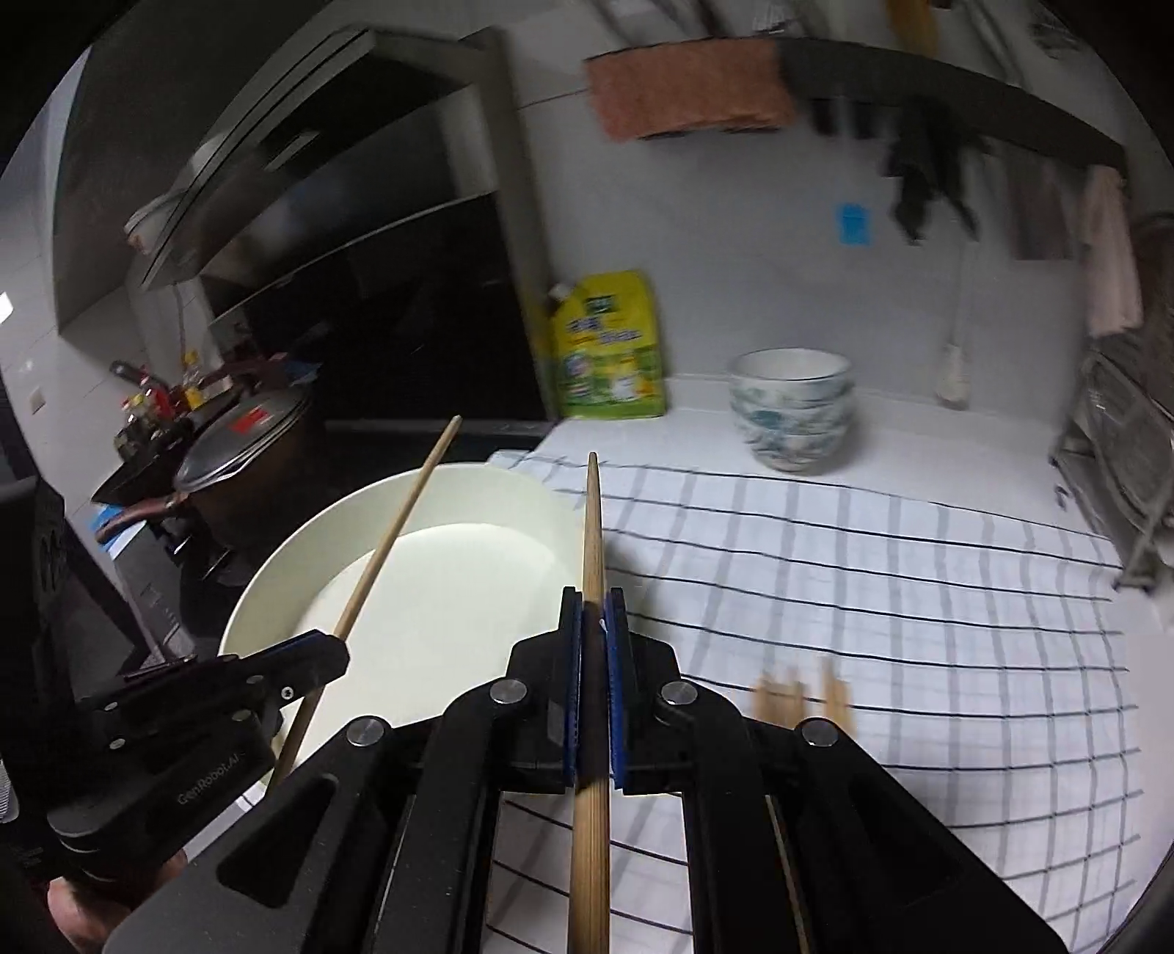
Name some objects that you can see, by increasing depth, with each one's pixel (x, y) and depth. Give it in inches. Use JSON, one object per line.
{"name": "cooking pot with lid", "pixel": [254, 474], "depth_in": 13.1}
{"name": "patterned ceramic bowl", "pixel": [792, 406], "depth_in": 13.8}
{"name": "yellow detergent pouch", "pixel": [605, 331], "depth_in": 20.0}

